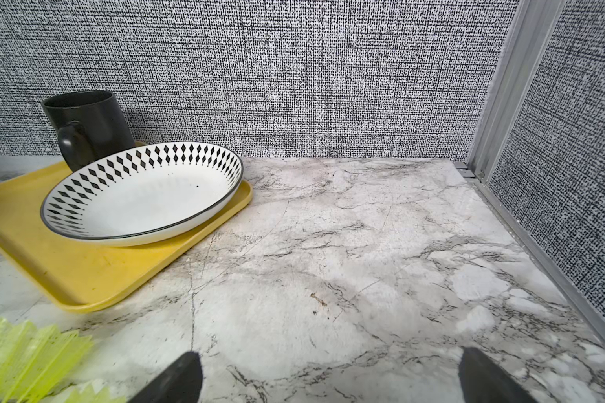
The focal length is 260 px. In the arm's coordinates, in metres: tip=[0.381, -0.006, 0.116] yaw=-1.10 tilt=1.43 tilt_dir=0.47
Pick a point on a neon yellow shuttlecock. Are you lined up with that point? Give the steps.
Neon yellow shuttlecock: at (21, 358)
Where the gripper would land, going straight down: below the image
Gap right in the image ≈ -0.187 m
Gap up in the image ≈ 0.034 m
Image right, in the arm's axes = (cos(yaw), sin(yaw)) = (cos(-1.10), sin(-1.10)) = (0.454, -0.891)
Image up, in the arm's axes = (-sin(yaw), cos(yaw)) = (0.891, 0.454)
Move = gap right * image right + gap up * image up = -0.187 * (0.454, -0.891) + 0.034 * (0.891, 0.454) = (-0.055, 0.182) m
New position = tip + move = (0.381, -0.006) + (-0.055, 0.182) = (0.326, 0.176) m
Length of the move = sqrt((-0.055)^2 + 0.182^2) = 0.190 m
Lined up (within 0.02 m)? 0.190 >= 0.02, so no
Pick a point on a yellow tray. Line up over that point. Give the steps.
Yellow tray: at (86, 276)
Where the gripper would land, going straight down: below the image
Gap right in the image ≈ -0.235 m
Gap up in the image ≈ 0.126 m
Image right, in the arm's axes = (cos(yaw), sin(yaw)) = (cos(-1.10), sin(-1.10)) = (0.454, -0.891)
Image up, in the arm's axes = (-sin(yaw), cos(yaw)) = (0.891, 0.454)
Move = gap right * image right + gap up * image up = -0.235 * (0.454, -0.891) + 0.126 * (0.891, 0.454) = (0.006, 0.267) m
New position = tip + move = (0.381, -0.006) + (0.006, 0.267) = (0.387, 0.261) m
Length of the move = sqrt(0.006^2 + 0.267^2) = 0.267 m
Lined up already (within 0.02 m)? 0.267 >= 0.02, so no
